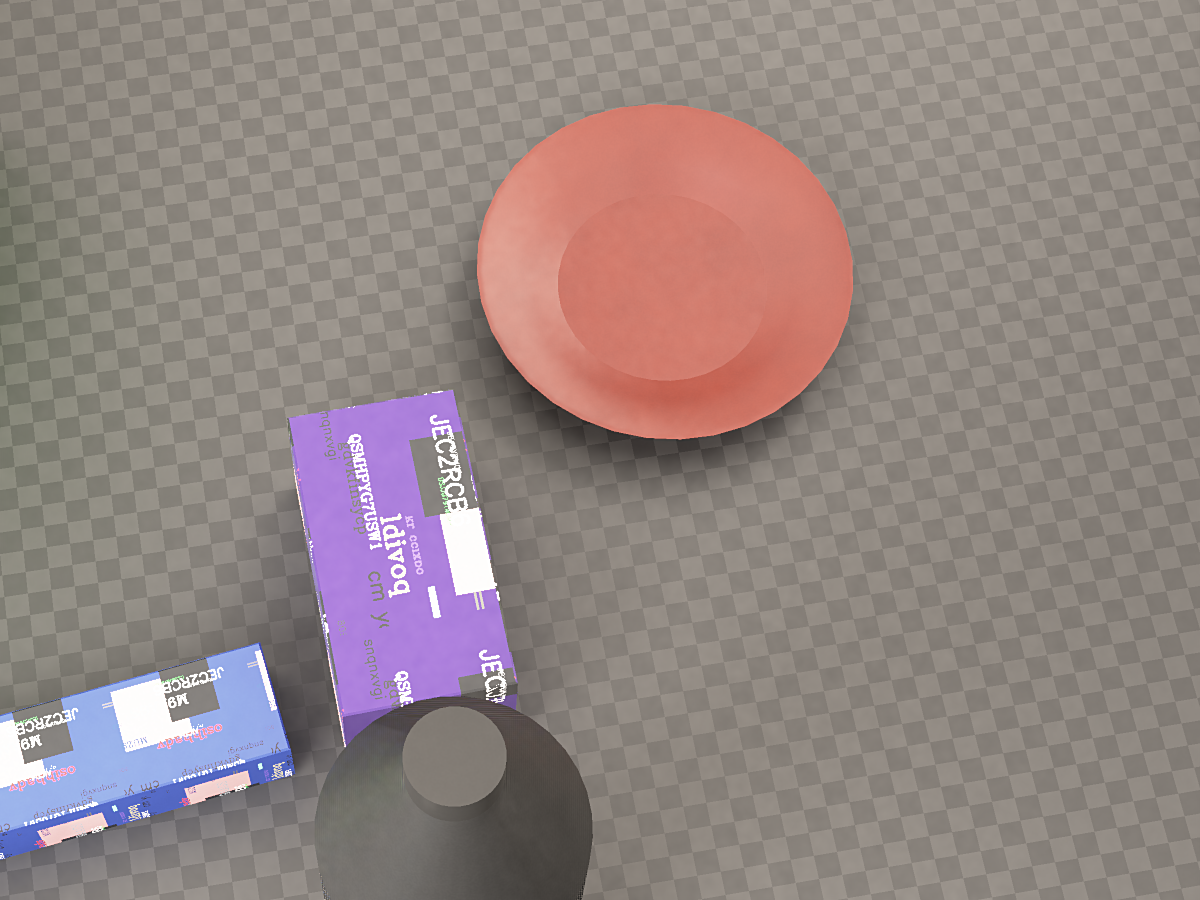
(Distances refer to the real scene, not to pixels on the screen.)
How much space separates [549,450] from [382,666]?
159mm

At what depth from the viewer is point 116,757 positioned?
1.013m

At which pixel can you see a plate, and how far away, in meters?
(665, 271), 1.151 meters

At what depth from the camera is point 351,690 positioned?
99.3 centimetres

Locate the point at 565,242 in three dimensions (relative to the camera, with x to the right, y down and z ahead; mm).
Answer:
(-16, -94, 1153)

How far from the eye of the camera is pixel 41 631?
1071mm

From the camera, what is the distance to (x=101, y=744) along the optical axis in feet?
3.331

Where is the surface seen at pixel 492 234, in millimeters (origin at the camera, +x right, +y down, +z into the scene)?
(-48, -96, 1134)

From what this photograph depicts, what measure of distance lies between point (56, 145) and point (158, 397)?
5.37 inches

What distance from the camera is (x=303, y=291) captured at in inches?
44.93

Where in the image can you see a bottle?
[453,809]

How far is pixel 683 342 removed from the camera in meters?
1.137

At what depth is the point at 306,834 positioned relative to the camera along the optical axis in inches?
41.02

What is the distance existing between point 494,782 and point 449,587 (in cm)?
28.3

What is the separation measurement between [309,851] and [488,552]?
0.473 ft

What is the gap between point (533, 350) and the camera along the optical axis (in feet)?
3.666

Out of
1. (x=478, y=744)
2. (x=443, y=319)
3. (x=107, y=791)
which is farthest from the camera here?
(x=443, y=319)

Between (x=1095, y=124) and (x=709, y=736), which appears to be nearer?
(x=709, y=736)
